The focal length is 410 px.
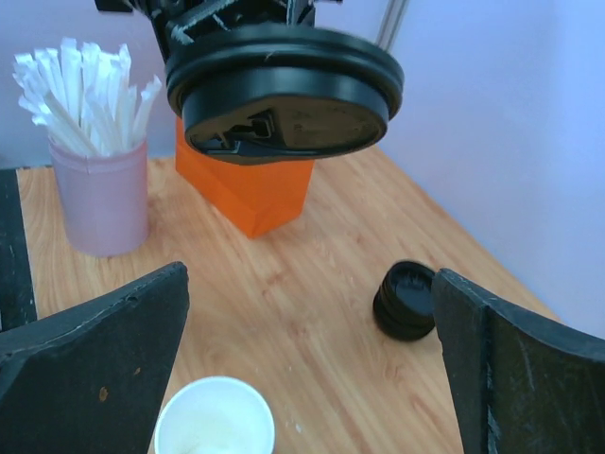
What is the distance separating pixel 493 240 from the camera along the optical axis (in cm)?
74.2

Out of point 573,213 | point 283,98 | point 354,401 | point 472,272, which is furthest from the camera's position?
point 472,272

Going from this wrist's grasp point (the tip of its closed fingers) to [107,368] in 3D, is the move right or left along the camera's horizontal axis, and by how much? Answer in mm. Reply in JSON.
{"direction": "left", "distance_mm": 48}

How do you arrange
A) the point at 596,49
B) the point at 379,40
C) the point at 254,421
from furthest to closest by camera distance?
the point at 379,40 → the point at 596,49 → the point at 254,421

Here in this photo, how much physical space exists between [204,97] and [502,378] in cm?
11.8

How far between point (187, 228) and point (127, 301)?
53.0 cm

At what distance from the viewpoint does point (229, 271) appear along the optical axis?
57.7cm

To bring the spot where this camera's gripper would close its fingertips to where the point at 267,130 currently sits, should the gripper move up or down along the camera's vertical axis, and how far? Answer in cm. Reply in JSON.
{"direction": "up", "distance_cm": 5.3}

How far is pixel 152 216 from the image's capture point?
625 millimetres

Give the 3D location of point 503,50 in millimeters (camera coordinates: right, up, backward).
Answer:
(342, 300, -665)

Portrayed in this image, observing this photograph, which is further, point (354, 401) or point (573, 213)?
point (573, 213)

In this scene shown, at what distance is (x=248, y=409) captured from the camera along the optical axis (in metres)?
0.34

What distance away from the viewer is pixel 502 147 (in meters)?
0.70

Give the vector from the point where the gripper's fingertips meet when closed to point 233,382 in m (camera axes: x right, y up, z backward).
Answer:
(-0.059, -0.112, -0.192)

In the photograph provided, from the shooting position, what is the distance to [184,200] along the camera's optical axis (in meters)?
0.67

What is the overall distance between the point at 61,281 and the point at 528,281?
72.0 centimetres

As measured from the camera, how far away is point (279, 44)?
0.12 metres

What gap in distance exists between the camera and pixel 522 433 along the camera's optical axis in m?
0.08

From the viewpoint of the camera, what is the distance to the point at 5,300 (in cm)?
48.0

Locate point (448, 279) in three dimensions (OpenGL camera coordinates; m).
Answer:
(0.046, -0.017, -0.126)

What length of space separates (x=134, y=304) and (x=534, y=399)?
0.317 feet

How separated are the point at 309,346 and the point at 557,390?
46.7 cm

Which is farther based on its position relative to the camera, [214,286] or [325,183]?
[325,183]

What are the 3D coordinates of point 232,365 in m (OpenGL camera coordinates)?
(-0.081, -0.160, -0.474)

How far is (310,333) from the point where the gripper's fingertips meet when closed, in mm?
399

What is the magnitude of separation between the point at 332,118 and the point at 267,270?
47.1cm

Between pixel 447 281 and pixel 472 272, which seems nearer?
pixel 447 281
